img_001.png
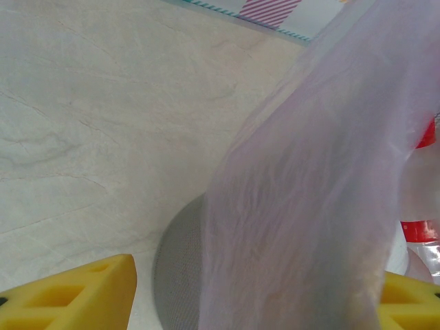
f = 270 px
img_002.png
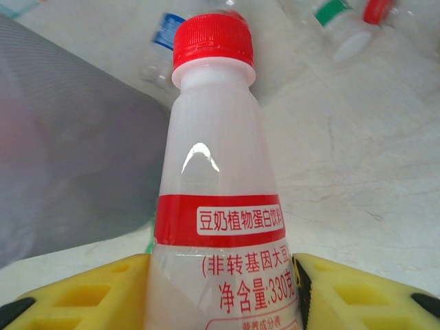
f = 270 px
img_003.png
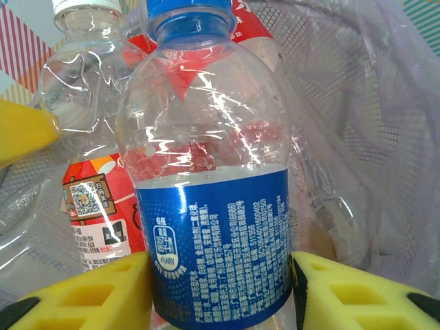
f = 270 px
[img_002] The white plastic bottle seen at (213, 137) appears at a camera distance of 0.081m.
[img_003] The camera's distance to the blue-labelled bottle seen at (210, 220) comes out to 0.071m.
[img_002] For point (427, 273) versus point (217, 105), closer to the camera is point (217, 105).
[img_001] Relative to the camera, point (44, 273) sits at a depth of 0.259m.
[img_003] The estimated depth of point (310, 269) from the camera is 0.076m.
